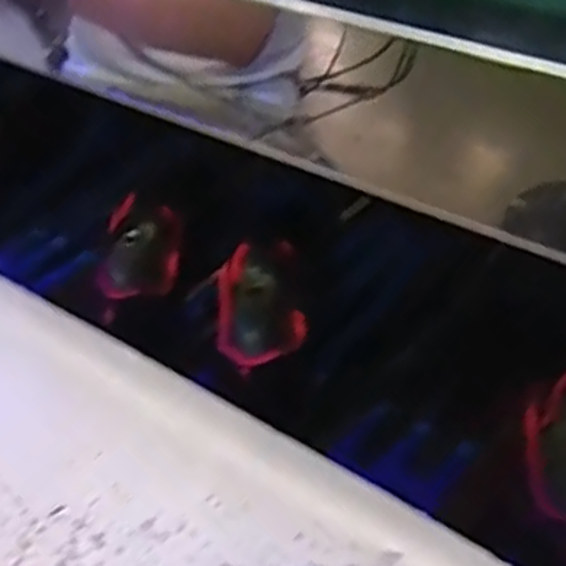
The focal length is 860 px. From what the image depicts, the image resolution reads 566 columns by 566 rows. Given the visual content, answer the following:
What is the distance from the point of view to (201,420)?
617 millimetres

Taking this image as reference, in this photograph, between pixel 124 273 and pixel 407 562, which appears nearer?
pixel 407 562

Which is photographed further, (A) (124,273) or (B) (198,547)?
(A) (124,273)

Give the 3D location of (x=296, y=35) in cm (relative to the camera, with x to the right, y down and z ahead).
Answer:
(1.7, -31.0, 106.6)

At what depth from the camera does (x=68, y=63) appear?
1.00 meters

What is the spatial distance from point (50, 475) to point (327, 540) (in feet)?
0.64

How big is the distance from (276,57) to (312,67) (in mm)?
64

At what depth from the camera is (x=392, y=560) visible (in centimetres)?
51.1

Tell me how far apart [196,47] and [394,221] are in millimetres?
371

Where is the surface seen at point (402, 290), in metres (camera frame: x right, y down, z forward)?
(0.116, 0.007, 0.826)

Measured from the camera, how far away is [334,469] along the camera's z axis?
57.0cm

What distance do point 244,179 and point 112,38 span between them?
0.882 feet

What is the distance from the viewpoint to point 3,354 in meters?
0.67

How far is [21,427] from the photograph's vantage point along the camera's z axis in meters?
0.61

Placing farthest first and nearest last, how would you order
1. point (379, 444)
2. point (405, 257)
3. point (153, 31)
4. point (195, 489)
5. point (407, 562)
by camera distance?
point (153, 31) → point (405, 257) → point (379, 444) → point (195, 489) → point (407, 562)

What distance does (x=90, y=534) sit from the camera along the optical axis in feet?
1.78

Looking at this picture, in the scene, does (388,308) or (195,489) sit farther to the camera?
(388,308)

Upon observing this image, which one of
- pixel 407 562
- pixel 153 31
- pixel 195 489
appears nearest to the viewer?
pixel 407 562

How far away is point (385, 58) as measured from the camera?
3.772ft

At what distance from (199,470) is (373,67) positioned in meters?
0.73

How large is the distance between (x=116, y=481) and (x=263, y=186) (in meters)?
0.38

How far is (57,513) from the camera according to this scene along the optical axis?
556mm

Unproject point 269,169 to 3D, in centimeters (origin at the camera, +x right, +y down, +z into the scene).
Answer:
(-1.4, -11.4, 85.7)
